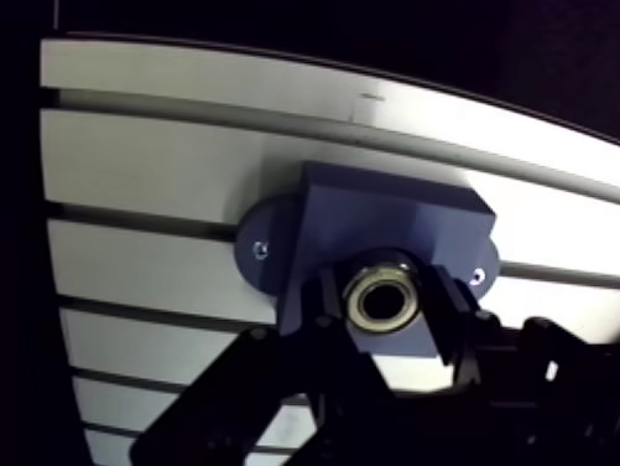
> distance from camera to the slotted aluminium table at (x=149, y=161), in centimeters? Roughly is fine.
about 18 centimeters
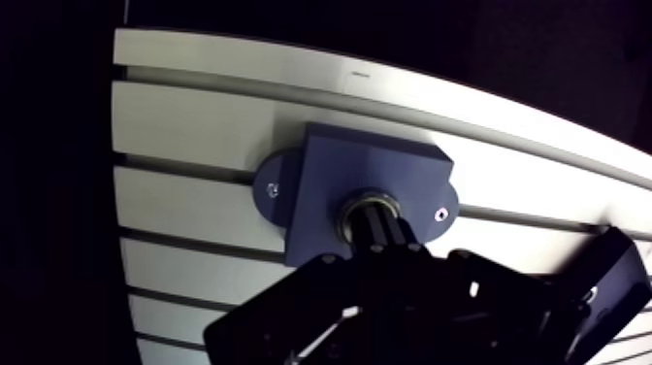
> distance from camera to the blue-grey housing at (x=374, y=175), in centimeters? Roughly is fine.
about 18 centimeters
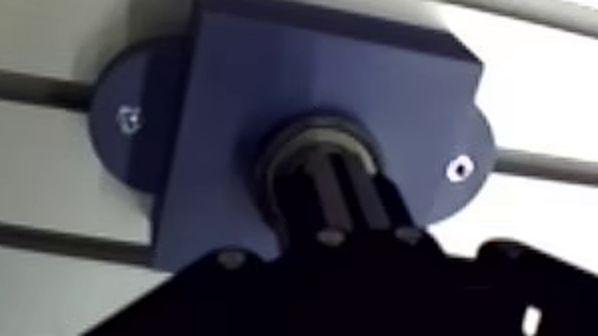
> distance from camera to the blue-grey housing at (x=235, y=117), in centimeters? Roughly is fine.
about 19 centimeters
